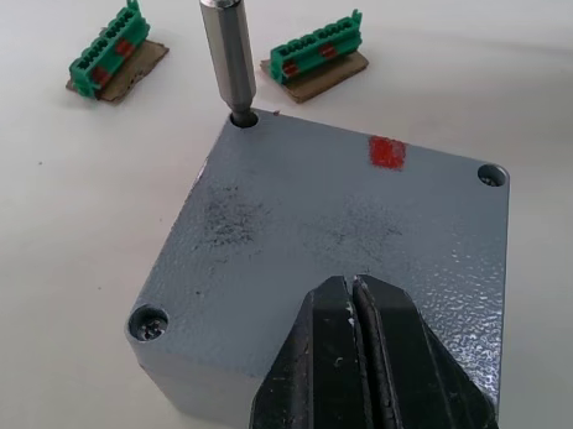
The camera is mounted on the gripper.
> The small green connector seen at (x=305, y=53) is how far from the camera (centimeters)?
~20.0 cm
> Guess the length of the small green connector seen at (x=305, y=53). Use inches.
~1.7 in
